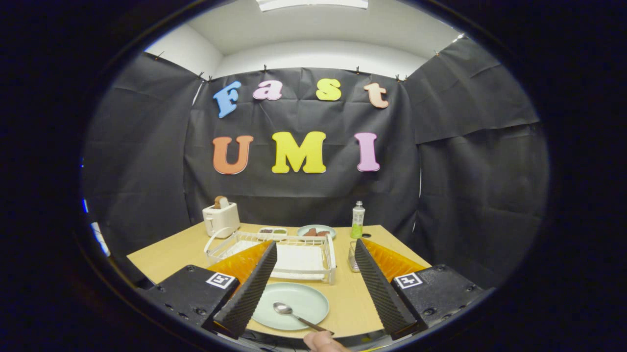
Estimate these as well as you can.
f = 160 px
distance the surface at <388, 92> and the white toaster at <221, 218>
Tell me briefly.
Answer: Roughly 1.538 meters.
Range to the green bottle at <358, 220>? Tell me briefly.
Answer: Somewhere near 0.720 meters.
What's the distance from my viewpoint to the white toaster at <221, 218>? Tell me briefly.
Answer: Somewhere near 0.606 meters.
